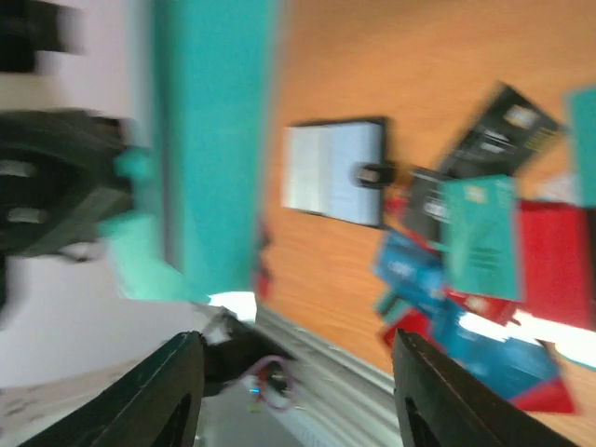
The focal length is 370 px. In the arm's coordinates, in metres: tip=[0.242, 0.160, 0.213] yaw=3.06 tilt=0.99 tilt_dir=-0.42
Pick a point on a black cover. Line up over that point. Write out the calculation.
Black cover: at (512, 130)
Spot straight below the gripper: (591, 243)
Offset right in the picture ≈ -0.051 m
Offset up in the picture ≈ 0.067 m
Picture right, in the arm's axes = (cos(yaw), sin(yaw)) = (cos(3.06), sin(3.06)) = (-0.997, 0.082)
Picture up, in the arm's axes = (-sin(yaw), cos(yaw)) = (-0.082, -0.997)
Move = offset right * picture right + offset up * picture up = -0.051 * (-0.997, 0.082) + 0.067 * (-0.082, -0.997) = (0.045, -0.071) m
Target = tip + move = (0.242, 0.160) + (0.045, -0.071) = (0.287, 0.089) m
Distance to move = sqrt(0.045^2 + (-0.071)^2) = 0.084 m
Lined up before the move (within 0.02 m)? 0.084 >= 0.02, so no
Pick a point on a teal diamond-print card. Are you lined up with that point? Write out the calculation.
Teal diamond-print card: at (479, 233)
Spot straight below the gripper: (591, 243)
Offset right in the picture ≈ -0.067 m
Offset up in the picture ≈ -0.005 m, after correcting for the viewing angle (in raw pixels, the point is above the landing spot)
Picture right, in the arm's axes = (cos(yaw), sin(yaw)) = (cos(3.06), sin(3.06)) = (-0.997, 0.082)
Picture up, in the arm's axes = (-sin(yaw), cos(yaw)) = (-0.082, -0.997)
Move = offset right * picture right + offset up * picture up = -0.067 * (-0.997, 0.082) + (-0.005) * (-0.082, -0.997) = (0.067, -0.001) m
Target = tip + move = (0.242, 0.160) + (0.067, -0.001) = (0.309, 0.159) m
Distance to move = sqrt(0.067^2 + (-0.001)^2) = 0.067 m
Lined up (within 0.02 m)? 0.067 >= 0.02, so no
